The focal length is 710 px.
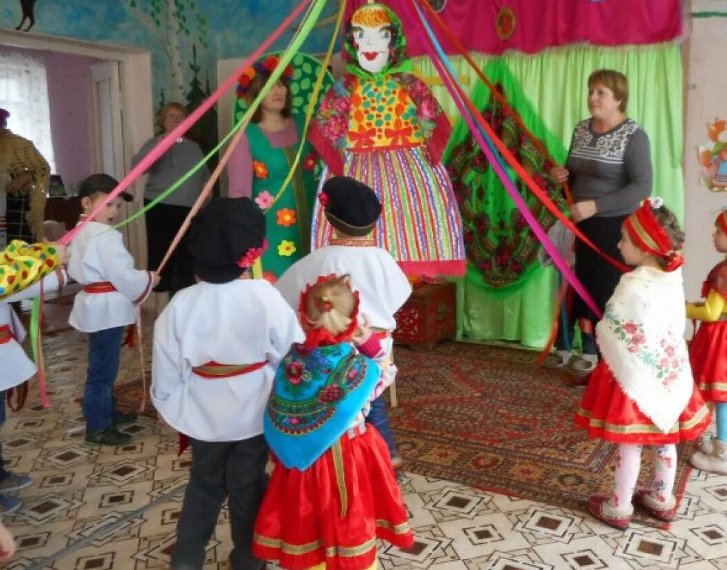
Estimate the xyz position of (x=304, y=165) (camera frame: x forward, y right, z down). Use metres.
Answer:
(3.80, -0.31, -0.63)

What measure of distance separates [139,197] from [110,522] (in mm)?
3696

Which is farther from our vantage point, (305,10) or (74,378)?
(305,10)

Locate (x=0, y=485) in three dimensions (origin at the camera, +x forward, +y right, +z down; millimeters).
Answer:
(2860, -1436, 791)

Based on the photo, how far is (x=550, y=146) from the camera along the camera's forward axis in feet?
14.8

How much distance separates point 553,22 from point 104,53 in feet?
11.2

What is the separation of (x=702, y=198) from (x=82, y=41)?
443 cm

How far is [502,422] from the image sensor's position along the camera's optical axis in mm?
3488

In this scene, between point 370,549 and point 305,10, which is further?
point 305,10

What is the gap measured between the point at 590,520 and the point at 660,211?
1.11 meters

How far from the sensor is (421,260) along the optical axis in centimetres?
372

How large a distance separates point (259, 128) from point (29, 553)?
2.19m

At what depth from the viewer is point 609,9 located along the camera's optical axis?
418 centimetres

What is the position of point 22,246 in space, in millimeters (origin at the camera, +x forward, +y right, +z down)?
(1732, -821, -92)

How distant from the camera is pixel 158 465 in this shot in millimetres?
3085

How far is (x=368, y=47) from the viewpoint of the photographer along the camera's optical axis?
3543 millimetres

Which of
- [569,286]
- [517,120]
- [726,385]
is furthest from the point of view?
[569,286]

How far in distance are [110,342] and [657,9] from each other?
3.45m

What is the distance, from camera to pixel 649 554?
2.31m

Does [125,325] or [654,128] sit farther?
[654,128]

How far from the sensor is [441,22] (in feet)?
11.1

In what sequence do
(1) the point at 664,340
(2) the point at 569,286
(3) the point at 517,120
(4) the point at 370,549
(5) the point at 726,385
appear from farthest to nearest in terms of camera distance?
(2) the point at 569,286
(3) the point at 517,120
(5) the point at 726,385
(1) the point at 664,340
(4) the point at 370,549

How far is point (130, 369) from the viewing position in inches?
178
